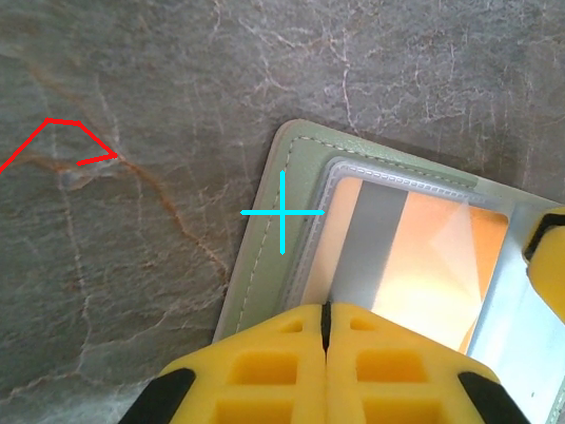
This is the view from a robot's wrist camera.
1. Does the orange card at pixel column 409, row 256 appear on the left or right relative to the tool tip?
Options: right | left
right
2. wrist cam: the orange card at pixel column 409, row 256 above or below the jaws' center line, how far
Up by 0.7 centimeters
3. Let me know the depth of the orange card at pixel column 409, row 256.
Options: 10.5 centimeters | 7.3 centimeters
10.5 centimeters
